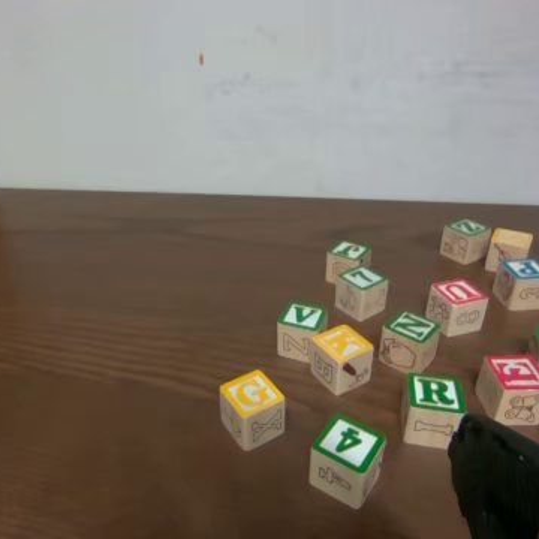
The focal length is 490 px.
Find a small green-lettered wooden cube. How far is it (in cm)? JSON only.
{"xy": [433, 397], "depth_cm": 28.0}
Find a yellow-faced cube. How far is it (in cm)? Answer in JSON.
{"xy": [343, 351], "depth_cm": 31.9}
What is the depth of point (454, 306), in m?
0.353
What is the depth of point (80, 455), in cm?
29.9
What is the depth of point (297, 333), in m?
0.347
